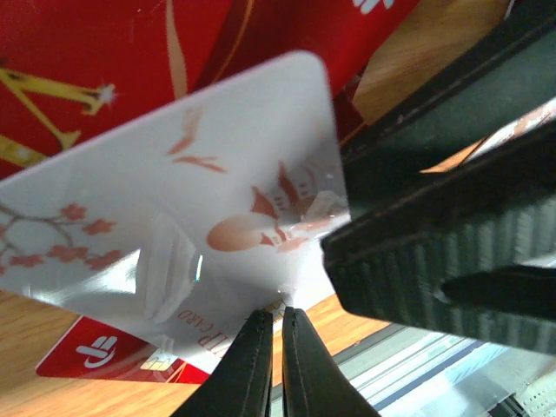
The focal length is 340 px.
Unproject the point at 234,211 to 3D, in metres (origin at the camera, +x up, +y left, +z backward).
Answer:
(-0.001, 0.008, -0.065)

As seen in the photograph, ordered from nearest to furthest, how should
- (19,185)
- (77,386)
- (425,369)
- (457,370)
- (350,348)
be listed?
1. (19,185)
2. (77,386)
3. (350,348)
4. (425,369)
5. (457,370)

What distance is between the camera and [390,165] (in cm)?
6.2

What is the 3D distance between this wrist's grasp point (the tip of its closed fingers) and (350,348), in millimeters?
77

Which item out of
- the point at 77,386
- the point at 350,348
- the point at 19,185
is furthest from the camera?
the point at 350,348

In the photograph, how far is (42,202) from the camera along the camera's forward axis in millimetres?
48

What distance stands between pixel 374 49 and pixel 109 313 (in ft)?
0.23

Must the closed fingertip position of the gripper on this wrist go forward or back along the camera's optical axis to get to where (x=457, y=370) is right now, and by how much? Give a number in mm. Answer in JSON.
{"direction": "forward", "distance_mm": 159}

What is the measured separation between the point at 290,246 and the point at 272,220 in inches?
0.43

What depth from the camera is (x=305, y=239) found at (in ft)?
0.26

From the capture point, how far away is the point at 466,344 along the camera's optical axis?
0.23 metres

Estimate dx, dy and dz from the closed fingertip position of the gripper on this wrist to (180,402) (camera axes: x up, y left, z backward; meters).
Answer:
(-0.027, 0.030, -0.010)

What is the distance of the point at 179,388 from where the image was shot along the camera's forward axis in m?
0.10

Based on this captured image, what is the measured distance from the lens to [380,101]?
6.9cm

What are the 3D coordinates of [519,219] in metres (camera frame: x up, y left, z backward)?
(-0.001, -0.025, -0.034)

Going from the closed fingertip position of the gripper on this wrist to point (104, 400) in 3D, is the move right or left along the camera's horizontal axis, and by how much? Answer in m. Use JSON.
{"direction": "left", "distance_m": 0.044}

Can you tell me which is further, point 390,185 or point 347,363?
point 347,363

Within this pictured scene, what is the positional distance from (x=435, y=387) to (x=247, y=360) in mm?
250

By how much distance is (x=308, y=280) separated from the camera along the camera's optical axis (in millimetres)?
91

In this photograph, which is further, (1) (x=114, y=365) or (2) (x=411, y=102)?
(1) (x=114, y=365)

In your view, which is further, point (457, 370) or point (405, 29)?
point (457, 370)

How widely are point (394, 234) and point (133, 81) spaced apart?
0.04m

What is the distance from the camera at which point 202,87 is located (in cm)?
4.9

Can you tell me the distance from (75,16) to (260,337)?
66 mm

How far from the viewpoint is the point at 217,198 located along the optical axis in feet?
0.20

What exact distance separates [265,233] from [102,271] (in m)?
0.03

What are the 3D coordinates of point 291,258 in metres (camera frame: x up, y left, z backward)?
(-0.013, -0.004, -0.081)
